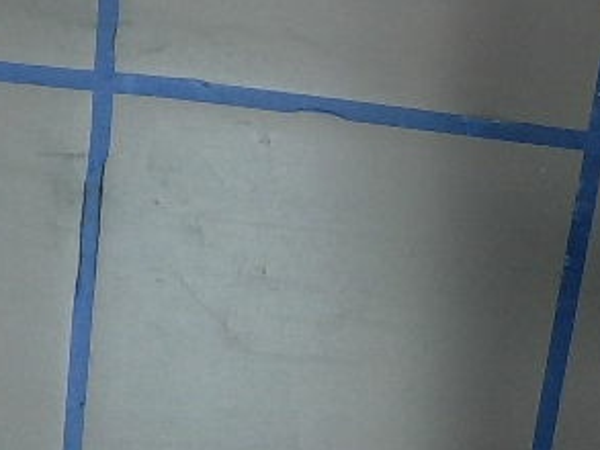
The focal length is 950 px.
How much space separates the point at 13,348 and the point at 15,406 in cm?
3.2

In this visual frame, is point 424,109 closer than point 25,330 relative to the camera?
Yes

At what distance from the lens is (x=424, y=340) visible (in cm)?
48.2

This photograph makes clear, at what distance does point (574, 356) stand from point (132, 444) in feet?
0.764

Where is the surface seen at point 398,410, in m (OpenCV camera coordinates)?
(0.050, 0.095, 0.492)

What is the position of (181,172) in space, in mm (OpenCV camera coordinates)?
(-59, -26, 472)

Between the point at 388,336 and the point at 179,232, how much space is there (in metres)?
0.118

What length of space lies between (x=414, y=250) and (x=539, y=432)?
11.5 cm

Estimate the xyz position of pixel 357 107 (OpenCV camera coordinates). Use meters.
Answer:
(0.028, -0.057, 0.457)

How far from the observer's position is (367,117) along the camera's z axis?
45.8cm

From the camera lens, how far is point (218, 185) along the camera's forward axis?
0.472 m

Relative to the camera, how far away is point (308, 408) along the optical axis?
496 mm

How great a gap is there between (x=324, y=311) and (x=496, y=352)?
89 mm

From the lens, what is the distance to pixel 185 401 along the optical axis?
1.642ft

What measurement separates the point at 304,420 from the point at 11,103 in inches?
8.63

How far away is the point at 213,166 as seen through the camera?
47.0 cm

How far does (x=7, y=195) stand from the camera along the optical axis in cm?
48.1

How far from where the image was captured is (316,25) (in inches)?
17.68

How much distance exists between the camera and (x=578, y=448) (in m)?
0.490

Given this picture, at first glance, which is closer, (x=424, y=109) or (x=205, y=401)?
(x=424, y=109)
